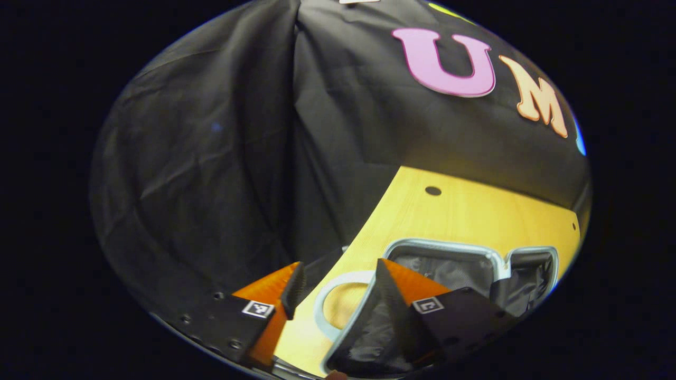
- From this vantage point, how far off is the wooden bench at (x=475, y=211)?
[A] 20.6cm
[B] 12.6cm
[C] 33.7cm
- [C]
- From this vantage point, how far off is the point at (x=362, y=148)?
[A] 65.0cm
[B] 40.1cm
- [A]
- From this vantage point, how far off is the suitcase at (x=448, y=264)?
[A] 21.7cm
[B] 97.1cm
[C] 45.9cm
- [A]
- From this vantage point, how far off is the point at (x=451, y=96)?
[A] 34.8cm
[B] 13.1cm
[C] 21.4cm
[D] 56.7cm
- [A]
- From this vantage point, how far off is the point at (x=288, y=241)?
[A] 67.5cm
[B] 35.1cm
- [A]
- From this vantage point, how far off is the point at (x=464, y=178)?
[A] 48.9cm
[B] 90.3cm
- [A]
